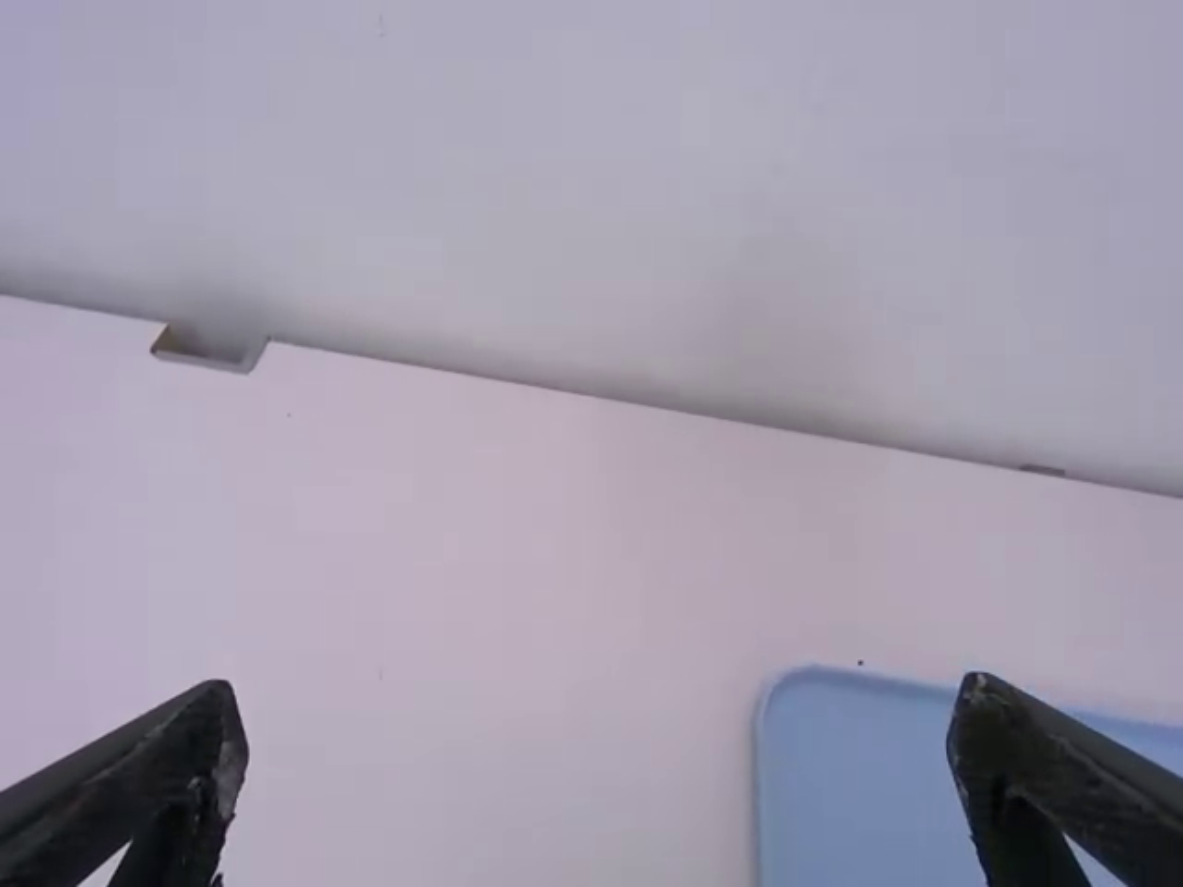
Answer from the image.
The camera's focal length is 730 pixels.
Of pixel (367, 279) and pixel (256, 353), pixel (367, 279) is higher.
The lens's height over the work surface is 34.7 cm.
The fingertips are 25.2 cm off the work surface.
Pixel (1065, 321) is 11.4 cm above the work surface.
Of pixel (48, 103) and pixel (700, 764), pixel (48, 103) is higher.
